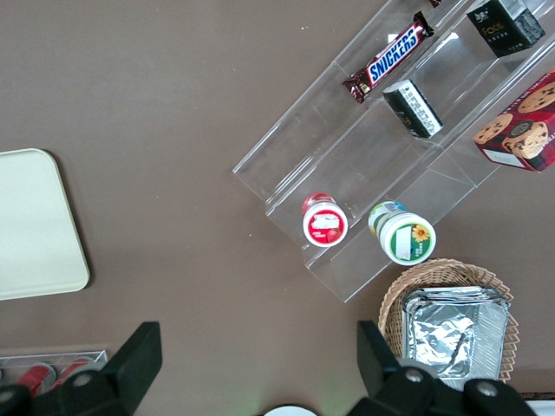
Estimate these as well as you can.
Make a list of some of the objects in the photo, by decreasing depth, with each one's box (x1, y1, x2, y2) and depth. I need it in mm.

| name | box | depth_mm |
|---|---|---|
| clear plastic bin | [0, 350, 108, 386] | 671 |
| red soda can | [16, 362, 56, 397] | 636 |
| white tray | [0, 149, 89, 300] | 611 |
| wicker basket | [378, 259, 519, 382] | 586 |
| silver foil package | [402, 286, 510, 391] | 562 |
| clear plastic bin | [233, 0, 555, 301] | 558 |
| Snickers bar | [343, 12, 434, 103] | 489 |
| red and white container | [303, 193, 349, 247] | 412 |
| small black box | [383, 80, 443, 139] | 401 |
| small black box | [467, 0, 545, 57] | 380 |
| white sunflower label container | [368, 201, 436, 266] | 350 |
| red cookie box | [473, 67, 555, 172] | 330 |

